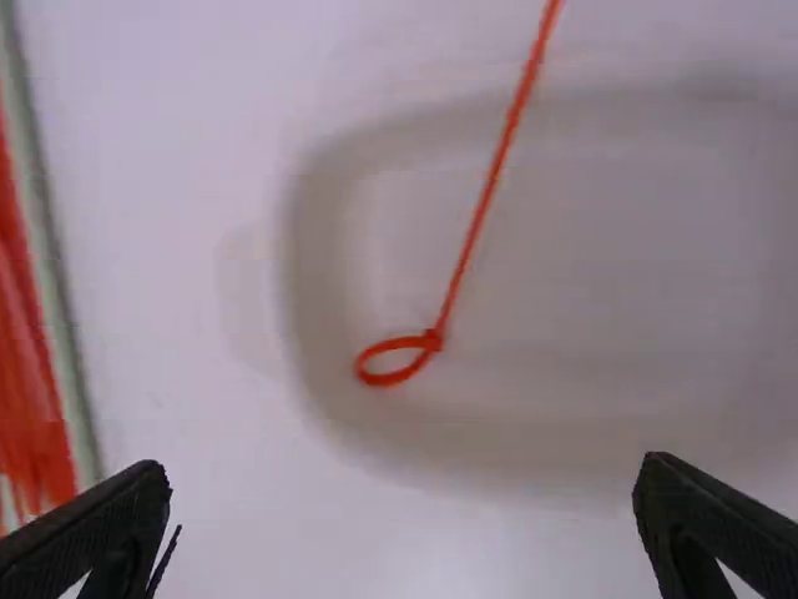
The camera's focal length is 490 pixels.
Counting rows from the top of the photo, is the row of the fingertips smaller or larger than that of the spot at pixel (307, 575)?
Smaller.

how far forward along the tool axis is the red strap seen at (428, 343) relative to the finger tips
Approximately 11.7 cm.

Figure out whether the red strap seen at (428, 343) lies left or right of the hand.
Right.

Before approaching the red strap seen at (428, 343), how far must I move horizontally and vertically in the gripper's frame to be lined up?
Right: 1.1 cm, down: 3.7 cm.

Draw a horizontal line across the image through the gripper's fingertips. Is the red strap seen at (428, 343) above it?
Yes.

